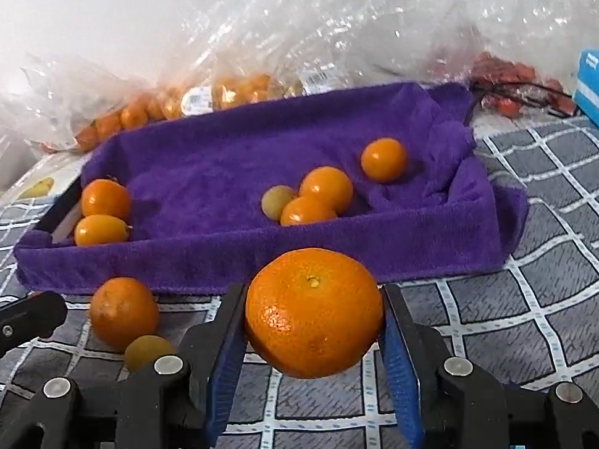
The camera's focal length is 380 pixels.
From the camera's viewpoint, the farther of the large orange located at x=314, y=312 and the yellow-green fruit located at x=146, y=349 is the yellow-green fruit.
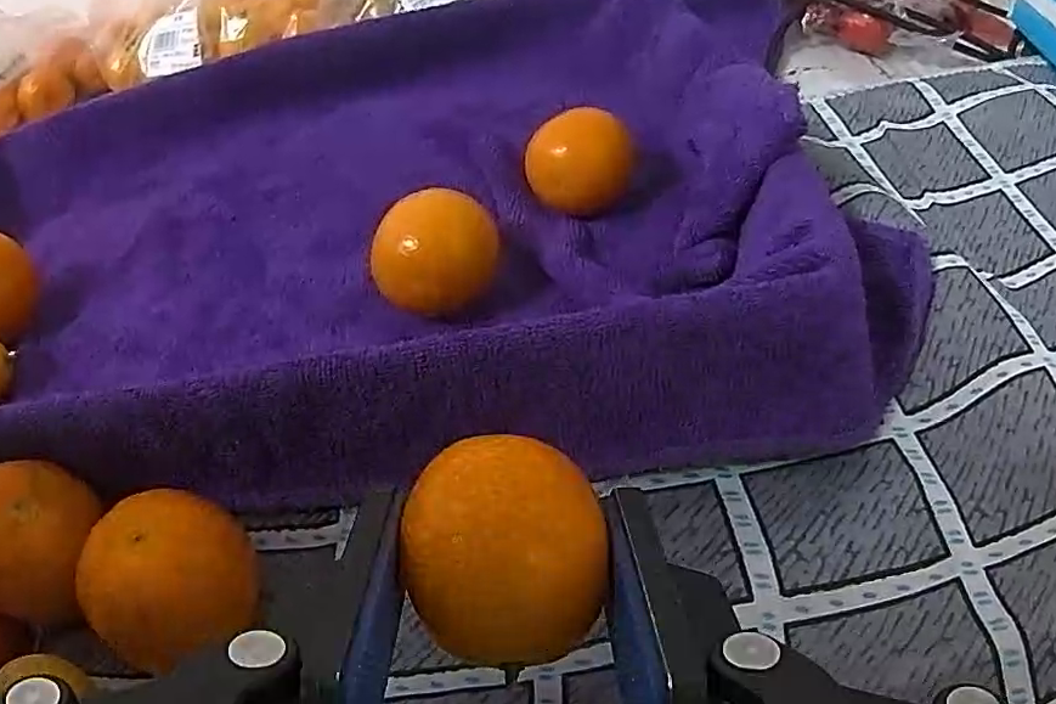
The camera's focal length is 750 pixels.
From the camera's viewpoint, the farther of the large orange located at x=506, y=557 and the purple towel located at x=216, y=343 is the purple towel.
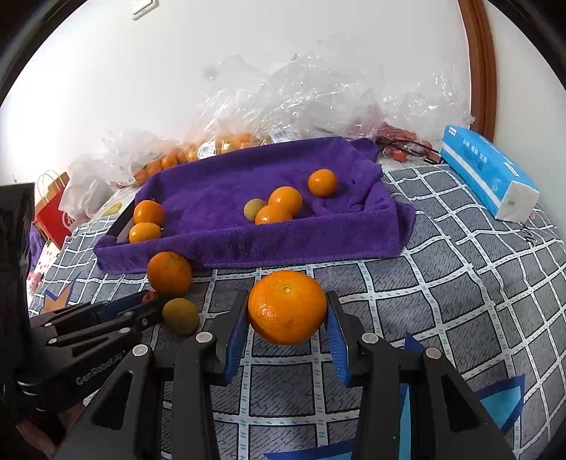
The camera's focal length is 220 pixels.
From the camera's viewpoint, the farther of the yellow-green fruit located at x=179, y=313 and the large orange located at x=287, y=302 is the yellow-green fruit.
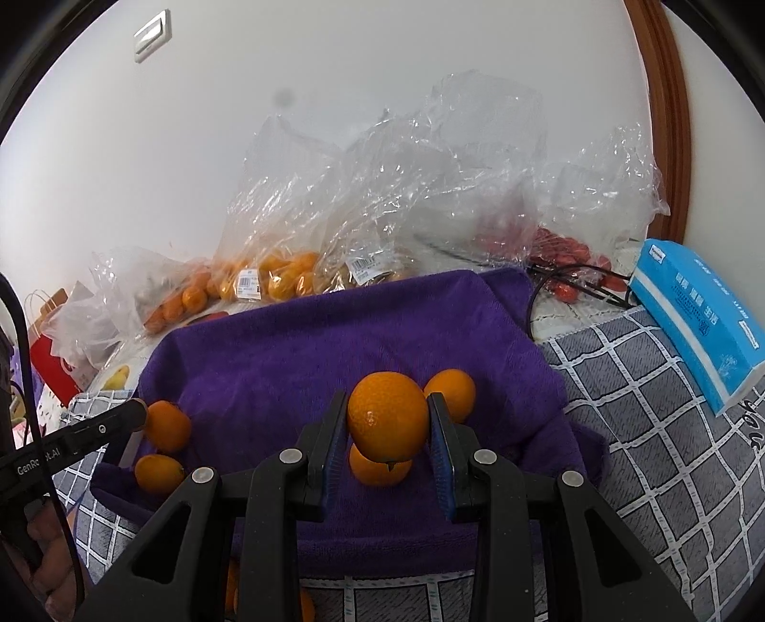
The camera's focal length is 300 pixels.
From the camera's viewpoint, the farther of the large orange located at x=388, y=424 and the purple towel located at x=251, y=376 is the purple towel.
